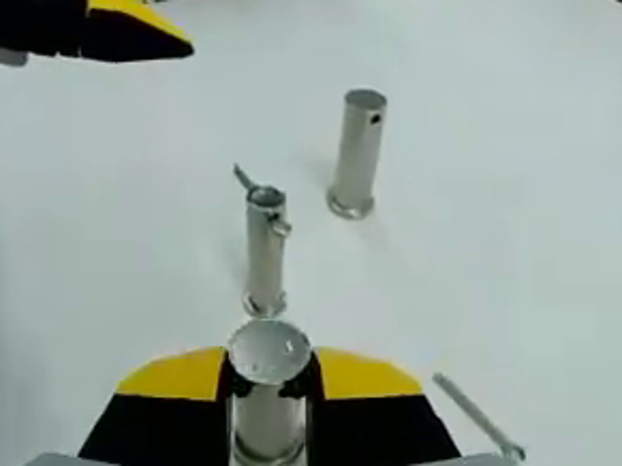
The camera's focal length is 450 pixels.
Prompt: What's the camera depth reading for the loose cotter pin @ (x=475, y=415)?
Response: approx. 16.2 centimetres

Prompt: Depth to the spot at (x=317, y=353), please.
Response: approx. 11.6 centimetres

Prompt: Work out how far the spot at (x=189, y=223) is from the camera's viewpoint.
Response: approx. 22.3 centimetres

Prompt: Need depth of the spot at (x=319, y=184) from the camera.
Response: approx. 25.1 centimetres

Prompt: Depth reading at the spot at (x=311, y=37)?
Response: approx. 39.1 centimetres

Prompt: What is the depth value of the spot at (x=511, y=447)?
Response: approx. 15.1 centimetres

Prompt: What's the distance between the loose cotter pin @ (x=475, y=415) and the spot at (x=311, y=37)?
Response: approx. 34.7 centimetres

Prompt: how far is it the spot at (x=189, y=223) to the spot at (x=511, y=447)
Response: approx. 18.3 centimetres

